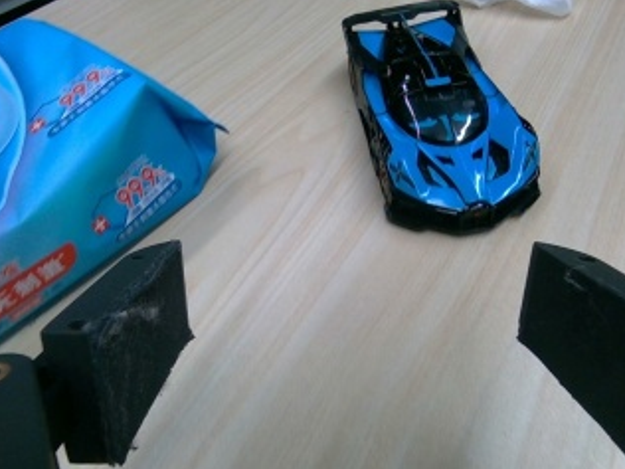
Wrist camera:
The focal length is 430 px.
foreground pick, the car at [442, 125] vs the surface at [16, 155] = the surface at [16, 155]
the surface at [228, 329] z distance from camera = 17 centimeters
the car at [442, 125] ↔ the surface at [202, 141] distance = 11 centimeters
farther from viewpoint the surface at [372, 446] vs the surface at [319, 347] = the surface at [319, 347]
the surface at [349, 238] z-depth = 19 centimeters
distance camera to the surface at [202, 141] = 21 centimeters
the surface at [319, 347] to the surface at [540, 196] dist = 12 centimeters
